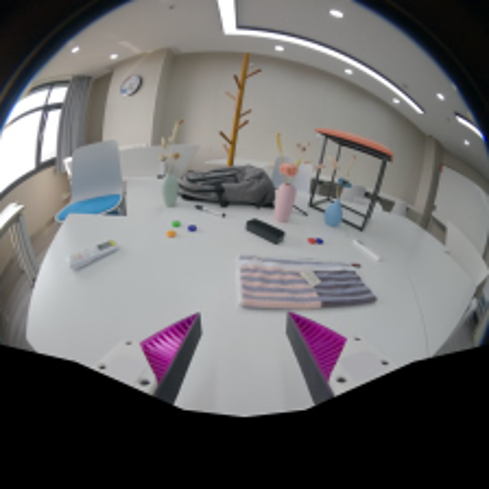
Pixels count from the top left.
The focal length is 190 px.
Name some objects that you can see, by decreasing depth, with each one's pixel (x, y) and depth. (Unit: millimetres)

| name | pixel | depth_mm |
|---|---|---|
| blue white chair | [400, 206] | 2389 |
| blue white chair | [350, 195] | 2273 |
| blue white chair | [302, 180] | 1734 |
| blue white chair | [97, 175] | 923 |
| gray backpack | [234, 184] | 818 |
| blue vase | [332, 215] | 792 |
| pink vase | [284, 197] | 720 |
| green vase | [171, 184] | 710 |
| striped folded towel | [265, 282] | 419 |

